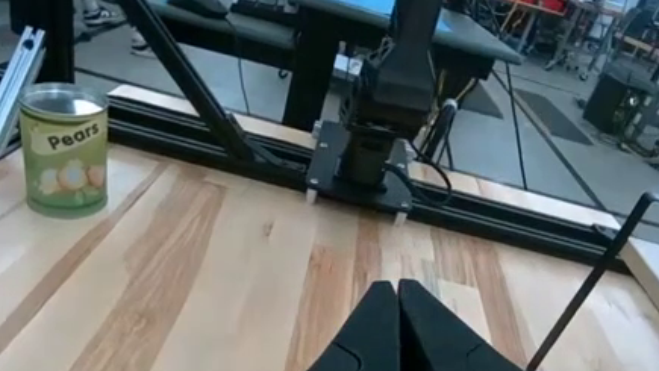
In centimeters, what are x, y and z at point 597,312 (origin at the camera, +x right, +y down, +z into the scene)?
(28.8, 13.7, 51.2)

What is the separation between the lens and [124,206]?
48.1 cm

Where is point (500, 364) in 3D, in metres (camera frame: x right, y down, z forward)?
(0.024, 0.025, 0.067)

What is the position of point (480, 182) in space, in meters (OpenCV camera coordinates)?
(0.227, -0.004, 0.734)

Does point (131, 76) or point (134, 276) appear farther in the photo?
point (131, 76)

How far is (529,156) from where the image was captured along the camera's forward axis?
3565 millimetres

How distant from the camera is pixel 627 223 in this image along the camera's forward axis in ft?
1.073

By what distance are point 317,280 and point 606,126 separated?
16.037ft

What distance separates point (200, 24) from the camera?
37.61 inches

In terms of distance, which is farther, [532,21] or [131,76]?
[532,21]

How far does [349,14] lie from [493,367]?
0.934 meters

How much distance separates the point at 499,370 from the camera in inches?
2.55

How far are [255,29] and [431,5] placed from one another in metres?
0.572

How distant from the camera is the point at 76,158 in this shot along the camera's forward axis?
422mm

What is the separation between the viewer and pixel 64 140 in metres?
0.411

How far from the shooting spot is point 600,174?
11.784ft

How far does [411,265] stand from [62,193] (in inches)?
13.23

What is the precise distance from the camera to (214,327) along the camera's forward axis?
370 millimetres

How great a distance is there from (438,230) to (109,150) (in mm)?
394

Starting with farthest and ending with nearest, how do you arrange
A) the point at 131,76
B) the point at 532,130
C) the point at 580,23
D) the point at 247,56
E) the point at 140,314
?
the point at 580,23 > the point at 532,130 > the point at 131,76 > the point at 247,56 > the point at 140,314

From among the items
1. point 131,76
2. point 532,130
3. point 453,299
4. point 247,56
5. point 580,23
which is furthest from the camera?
point 580,23

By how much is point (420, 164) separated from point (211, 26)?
0.505 metres

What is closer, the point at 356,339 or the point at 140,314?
the point at 356,339
